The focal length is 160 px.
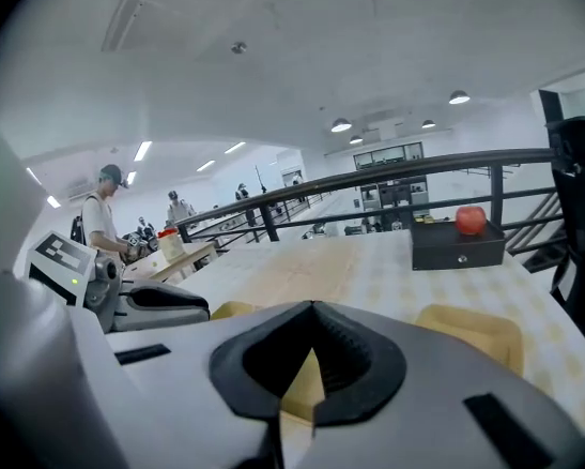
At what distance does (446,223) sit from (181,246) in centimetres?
172.7

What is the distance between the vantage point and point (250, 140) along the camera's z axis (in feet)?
9.571

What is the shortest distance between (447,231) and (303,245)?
0.548 meters

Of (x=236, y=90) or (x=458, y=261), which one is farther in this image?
(x=236, y=90)

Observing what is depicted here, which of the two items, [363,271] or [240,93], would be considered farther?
[240,93]

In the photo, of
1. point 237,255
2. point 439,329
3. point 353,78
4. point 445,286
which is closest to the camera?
point 439,329

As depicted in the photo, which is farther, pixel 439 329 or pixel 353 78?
pixel 353 78

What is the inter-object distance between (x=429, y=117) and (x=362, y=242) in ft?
21.972

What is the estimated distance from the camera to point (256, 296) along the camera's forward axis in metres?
0.465

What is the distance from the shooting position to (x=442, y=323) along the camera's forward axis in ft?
0.613

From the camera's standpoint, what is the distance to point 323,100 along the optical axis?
3427 mm

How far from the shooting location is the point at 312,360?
0.760 ft

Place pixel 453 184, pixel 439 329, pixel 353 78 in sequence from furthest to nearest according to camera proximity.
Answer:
pixel 453 184
pixel 353 78
pixel 439 329

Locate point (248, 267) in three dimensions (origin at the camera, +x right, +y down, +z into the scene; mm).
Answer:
(-184, 137, 673)

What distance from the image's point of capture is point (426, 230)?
36.7 cm

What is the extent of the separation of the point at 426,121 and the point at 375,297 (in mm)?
6938

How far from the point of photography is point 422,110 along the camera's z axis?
346.1 cm

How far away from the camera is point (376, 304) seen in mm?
300

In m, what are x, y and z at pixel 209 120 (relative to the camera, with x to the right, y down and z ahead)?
(-1.374, -1.757, 2.099)

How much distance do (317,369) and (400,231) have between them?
0.568m

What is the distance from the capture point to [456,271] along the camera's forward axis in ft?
0.888

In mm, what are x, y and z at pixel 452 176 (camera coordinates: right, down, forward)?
(5700, -2023, 3899)

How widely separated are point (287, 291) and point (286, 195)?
66.5 cm
